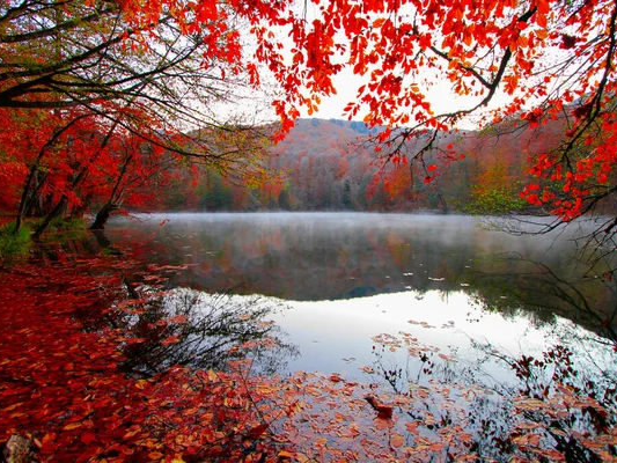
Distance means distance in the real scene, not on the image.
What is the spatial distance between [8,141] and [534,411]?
16786 mm

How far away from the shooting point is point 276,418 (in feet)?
10.1

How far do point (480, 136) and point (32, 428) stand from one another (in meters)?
7.65

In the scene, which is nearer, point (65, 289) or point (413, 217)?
point (65, 289)

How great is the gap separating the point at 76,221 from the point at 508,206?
23917mm

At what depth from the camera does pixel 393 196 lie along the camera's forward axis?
6022 cm

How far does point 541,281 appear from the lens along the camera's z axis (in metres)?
8.89

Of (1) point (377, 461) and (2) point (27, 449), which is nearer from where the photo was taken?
(2) point (27, 449)

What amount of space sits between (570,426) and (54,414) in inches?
191

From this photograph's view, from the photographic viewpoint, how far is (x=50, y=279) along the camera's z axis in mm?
7693

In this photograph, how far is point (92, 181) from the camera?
59.1ft

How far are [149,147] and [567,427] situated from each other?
1022cm

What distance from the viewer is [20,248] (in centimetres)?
1113

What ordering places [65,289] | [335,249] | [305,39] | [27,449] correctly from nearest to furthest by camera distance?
[27,449], [305,39], [65,289], [335,249]

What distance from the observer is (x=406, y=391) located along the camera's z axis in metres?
3.69

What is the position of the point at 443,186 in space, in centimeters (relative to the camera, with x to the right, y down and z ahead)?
(2099, -690, 4778)

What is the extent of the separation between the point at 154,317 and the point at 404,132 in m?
5.22

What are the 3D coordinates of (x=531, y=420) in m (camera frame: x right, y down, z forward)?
(2.30, 1.95, 3.17)

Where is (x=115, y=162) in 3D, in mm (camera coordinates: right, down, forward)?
(-9736, -3475, 15799)

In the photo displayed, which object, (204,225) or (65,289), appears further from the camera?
(204,225)

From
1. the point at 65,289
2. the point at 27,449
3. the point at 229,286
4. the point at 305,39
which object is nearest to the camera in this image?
the point at 27,449

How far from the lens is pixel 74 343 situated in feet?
14.1

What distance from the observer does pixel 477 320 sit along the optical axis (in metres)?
6.29
